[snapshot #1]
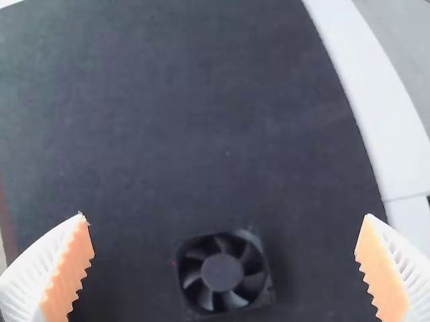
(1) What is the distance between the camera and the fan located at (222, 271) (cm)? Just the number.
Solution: 37.0
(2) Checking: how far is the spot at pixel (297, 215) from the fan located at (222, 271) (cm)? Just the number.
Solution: 11.9
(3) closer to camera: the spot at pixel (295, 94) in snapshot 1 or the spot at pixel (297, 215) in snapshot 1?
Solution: spot at pixel (297, 215) in snapshot 1
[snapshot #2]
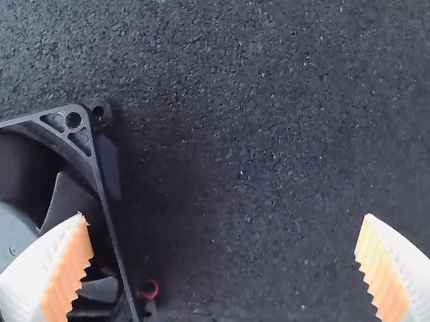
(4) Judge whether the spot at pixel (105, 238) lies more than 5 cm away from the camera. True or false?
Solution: true
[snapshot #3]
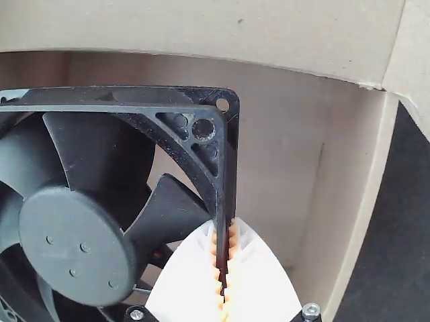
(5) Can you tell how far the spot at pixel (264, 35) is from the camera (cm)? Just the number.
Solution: 11.1
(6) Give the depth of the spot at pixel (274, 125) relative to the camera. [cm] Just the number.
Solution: 21.2
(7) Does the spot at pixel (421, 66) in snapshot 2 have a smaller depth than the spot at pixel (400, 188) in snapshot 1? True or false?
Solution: true
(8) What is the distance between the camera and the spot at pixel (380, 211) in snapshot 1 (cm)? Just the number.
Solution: 42.9
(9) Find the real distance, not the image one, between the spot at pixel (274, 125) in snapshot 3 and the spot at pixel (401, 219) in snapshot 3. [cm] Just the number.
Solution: 10.8
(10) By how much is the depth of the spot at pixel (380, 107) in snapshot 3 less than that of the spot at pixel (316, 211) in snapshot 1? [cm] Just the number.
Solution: 31.3
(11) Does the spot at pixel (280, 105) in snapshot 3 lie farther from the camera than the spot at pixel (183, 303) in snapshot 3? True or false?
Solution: true
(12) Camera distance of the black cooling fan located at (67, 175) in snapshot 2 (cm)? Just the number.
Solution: 10.1
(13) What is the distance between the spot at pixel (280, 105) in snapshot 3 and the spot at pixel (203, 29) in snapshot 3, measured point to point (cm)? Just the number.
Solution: 10.4
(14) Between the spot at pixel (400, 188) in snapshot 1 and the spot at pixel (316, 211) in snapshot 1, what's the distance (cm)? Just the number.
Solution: 13.7
